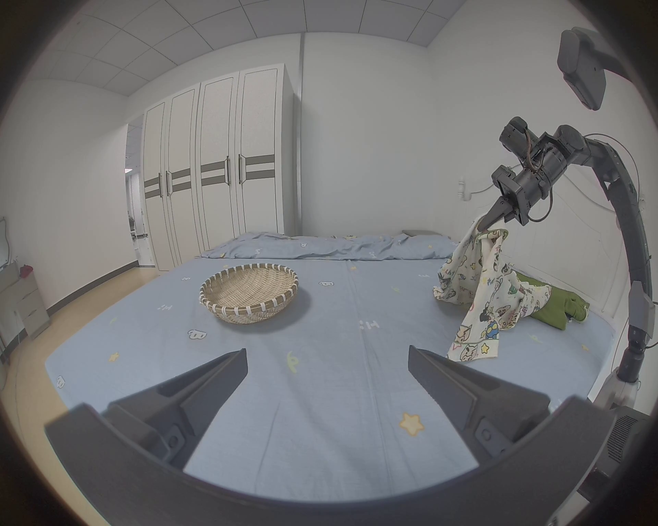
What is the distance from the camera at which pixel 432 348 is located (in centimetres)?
32.4

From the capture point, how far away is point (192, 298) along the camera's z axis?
49.7 centimetres

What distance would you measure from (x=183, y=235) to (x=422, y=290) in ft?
6.355

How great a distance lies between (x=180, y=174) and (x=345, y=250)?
5.371ft

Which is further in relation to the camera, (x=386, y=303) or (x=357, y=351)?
(x=386, y=303)

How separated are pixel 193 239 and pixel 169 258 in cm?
43.4

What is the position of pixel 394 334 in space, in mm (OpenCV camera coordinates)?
(149, 164, 375)

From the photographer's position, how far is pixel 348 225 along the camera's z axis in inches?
75.32

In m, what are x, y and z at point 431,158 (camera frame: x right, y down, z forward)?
(1.169, -1.190, 1.669)

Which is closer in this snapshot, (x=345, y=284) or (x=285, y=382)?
(x=285, y=382)

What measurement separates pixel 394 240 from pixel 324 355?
880 millimetres

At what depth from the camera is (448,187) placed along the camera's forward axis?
150.1 centimetres

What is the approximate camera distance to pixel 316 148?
64.89 inches

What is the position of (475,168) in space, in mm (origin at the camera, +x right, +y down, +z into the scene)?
(1176, -761, 1063)

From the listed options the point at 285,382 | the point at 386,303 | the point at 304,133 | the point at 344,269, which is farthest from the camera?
the point at 304,133

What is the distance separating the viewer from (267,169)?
1.248m

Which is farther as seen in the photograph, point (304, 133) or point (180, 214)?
point (304, 133)

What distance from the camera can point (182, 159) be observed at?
1.163m

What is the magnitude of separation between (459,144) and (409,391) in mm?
1927

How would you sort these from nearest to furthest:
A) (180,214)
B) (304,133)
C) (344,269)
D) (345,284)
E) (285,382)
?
(285,382), (345,284), (344,269), (180,214), (304,133)

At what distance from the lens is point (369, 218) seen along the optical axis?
6.209 feet

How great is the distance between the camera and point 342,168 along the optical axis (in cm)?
172.3

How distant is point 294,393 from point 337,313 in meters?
0.245
